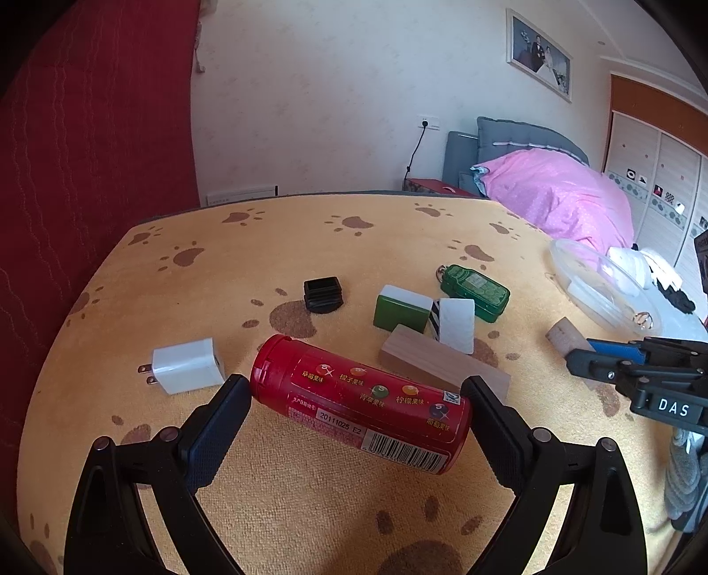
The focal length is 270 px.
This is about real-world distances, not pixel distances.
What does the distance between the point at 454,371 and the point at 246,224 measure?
1.039ft

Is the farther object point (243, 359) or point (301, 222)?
point (301, 222)

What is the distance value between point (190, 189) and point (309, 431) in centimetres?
130.7

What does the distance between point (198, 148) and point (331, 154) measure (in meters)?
0.76

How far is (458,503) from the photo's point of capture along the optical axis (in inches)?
4.22

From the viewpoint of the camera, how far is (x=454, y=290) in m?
0.23

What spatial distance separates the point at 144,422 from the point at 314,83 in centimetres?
159.4

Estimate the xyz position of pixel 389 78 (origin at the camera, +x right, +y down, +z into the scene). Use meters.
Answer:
(0.202, -1.298, 1.201)

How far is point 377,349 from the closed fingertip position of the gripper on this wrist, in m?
0.06

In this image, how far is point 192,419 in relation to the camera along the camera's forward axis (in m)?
0.07

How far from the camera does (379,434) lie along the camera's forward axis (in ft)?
0.30

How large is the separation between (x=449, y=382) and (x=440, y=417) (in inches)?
2.85

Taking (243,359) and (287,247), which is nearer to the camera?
(243,359)

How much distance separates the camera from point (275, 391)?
0.10 m

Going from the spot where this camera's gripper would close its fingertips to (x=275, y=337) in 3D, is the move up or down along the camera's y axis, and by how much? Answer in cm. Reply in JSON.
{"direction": "up", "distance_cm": 1.8}

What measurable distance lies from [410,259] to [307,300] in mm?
136

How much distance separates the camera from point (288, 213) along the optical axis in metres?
0.37

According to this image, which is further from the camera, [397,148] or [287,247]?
[397,148]

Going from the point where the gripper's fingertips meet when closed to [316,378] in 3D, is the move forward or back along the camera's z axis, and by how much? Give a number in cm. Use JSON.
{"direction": "back", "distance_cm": 2.8}

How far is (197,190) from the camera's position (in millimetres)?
1207

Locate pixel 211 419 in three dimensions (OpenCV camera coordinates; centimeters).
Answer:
(-4.8, 4.0, 7.6)

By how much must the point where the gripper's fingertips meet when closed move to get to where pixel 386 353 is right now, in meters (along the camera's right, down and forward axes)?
(0.021, -0.001, 0.042)

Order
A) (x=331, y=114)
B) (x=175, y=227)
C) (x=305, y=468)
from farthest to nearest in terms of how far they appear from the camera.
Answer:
1. (x=331, y=114)
2. (x=175, y=227)
3. (x=305, y=468)

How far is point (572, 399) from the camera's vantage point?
156mm

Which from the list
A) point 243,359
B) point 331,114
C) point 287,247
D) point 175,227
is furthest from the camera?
point 331,114

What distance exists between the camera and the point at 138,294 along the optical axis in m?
0.22

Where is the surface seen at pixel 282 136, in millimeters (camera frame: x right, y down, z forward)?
(-393, -888, 1250)
